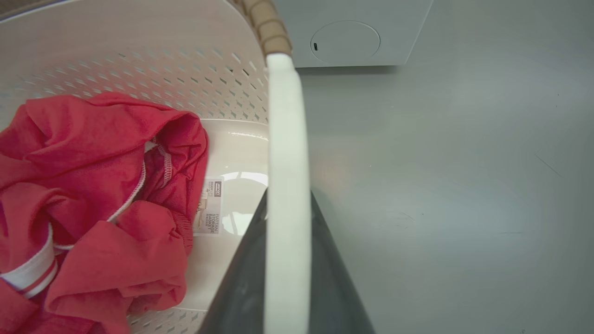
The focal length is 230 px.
How far is the point at 392,147 from where the picture was taken?
[A] 10.8 cm
[B] 21.0 cm
[B]
How far is the point at 408,148 from where the picture was taken?
[A] 11.8 cm
[B] 20.8 cm
[C] 6.7 cm
[B]
